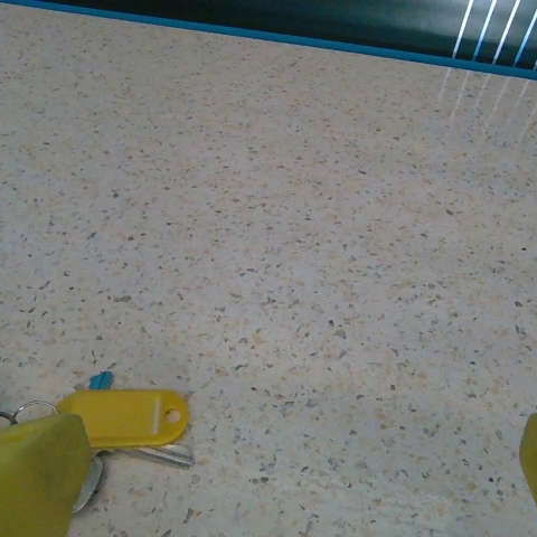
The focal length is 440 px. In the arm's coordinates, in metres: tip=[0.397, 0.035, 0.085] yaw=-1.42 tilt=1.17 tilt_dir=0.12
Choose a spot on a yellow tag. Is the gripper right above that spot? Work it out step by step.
Yellow tag: at (122, 418)
Where the gripper would land: (287, 515)
Gap right in the picture ≈ -0.062 m
Gap up in the picture ≈ 0.030 m
Picture right, in the arm's axes = (cos(yaw), sin(yaw)) = (cos(-1.42), sin(-1.42)) = (0.150, -0.989)
Picture up, in the arm's axes = (-sin(yaw), cos(yaw)) = (0.989, 0.150)
Move = gap right × picture right + gap up × picture up = -0.062 × (0.150, -0.989) + 0.030 × (0.989, 0.150) = (0.020, 0.066) m
Target = tip + move = (0.397, 0.035) + (0.020, 0.066) = (0.417, 0.101) m
Distance to move = √(0.020² + 0.066²) = 0.069 m
Lined up (within 0.02 m)? 0.069 ≥ 0.02, so no
